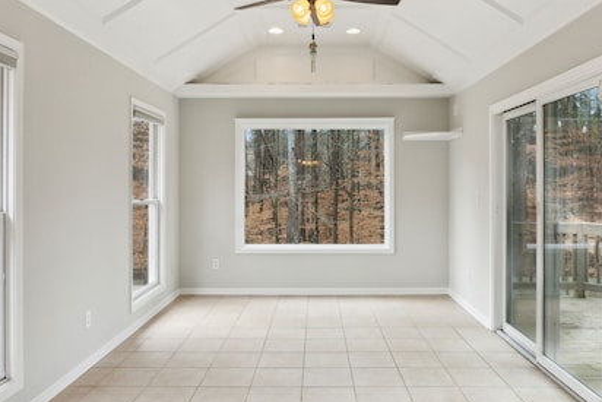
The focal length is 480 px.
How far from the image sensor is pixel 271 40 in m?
5.34

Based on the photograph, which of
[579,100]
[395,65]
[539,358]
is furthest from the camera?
[395,65]

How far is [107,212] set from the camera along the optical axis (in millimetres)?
3894

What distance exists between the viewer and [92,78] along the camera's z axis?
360 cm

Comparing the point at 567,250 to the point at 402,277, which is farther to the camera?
the point at 402,277

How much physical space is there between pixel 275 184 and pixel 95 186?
2623mm

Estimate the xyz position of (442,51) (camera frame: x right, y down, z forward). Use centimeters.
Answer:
(137, -144, 457)

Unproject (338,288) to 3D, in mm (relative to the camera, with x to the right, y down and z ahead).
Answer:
(460, 1056, 5883)

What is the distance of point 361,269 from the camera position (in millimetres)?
5880

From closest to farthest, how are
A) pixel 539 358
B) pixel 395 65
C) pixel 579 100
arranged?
pixel 579 100 < pixel 539 358 < pixel 395 65

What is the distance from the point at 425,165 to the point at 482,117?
4.18 feet

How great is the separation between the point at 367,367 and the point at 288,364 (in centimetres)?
58

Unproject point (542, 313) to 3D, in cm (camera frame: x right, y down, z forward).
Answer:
(177, 82, 349)

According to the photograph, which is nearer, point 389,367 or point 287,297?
point 389,367

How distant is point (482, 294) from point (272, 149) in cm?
292

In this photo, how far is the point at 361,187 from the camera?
19.5ft

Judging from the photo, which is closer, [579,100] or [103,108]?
[579,100]

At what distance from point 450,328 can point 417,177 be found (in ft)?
6.36

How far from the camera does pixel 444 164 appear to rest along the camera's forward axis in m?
5.76

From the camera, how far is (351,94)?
221 inches

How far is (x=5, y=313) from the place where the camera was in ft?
8.88

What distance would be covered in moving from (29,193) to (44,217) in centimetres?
21

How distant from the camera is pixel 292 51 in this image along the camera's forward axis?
5.53 meters
